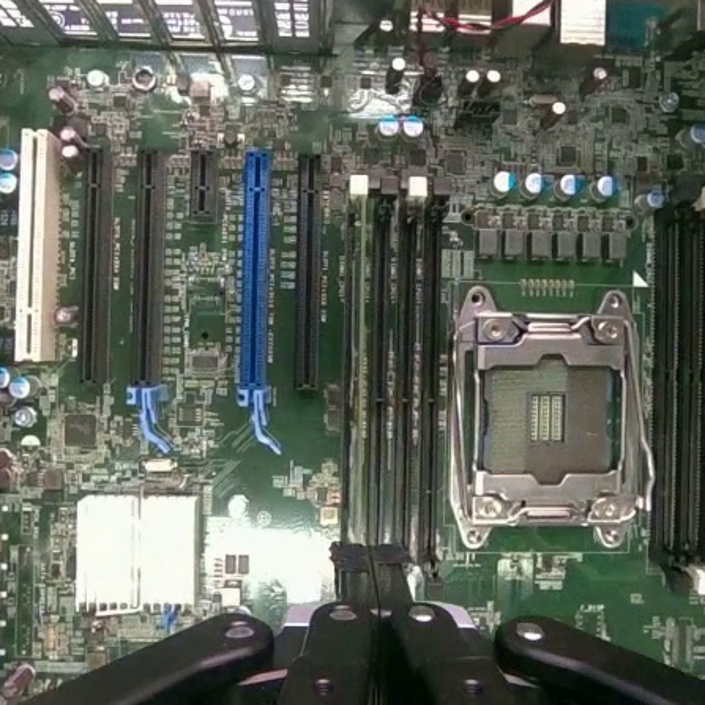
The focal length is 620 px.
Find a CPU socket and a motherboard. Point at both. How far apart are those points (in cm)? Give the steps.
CPU socket: pixel (549, 445), depth ≈ 24.6 cm
Motherboard: pixel (306, 306), depth ≈ 24.4 cm
Difference in the image plane ≈ 11.1 cm
Depth difference = 24.6 − 24.4 = 0.2 cm
Distance = √(difference in the image plane² + depth difference²) = √(11.1² + 0.2²) = 11.1 cm
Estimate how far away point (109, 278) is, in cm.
24.2
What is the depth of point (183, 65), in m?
0.245
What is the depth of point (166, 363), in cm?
24.3
